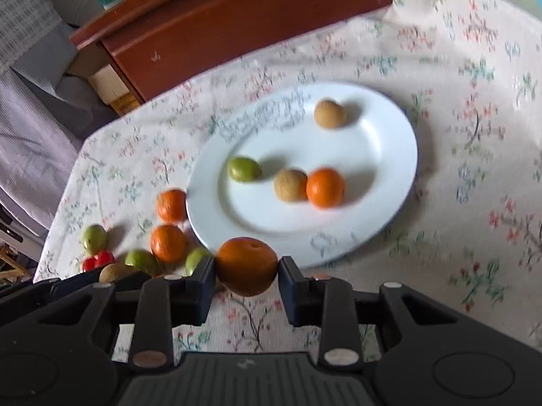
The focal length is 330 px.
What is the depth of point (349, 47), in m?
0.362
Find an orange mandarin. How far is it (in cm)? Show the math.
Location: (247, 265)
Edge pixels: (246, 237), (246, 296)
Size in pixels = 296 - 237 = 59 px
Physical size ≈ 2.6 cm
Distance from the camera = focal length × physical size / size in pixels = 330 × 2.6 / 59 = 14.5 cm
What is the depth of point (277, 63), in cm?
39.4
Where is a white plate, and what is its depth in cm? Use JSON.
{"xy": [389, 150], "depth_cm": 23.9}
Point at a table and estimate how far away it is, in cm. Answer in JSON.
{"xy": [512, 172], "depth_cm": 18.3}
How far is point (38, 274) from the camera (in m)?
0.347
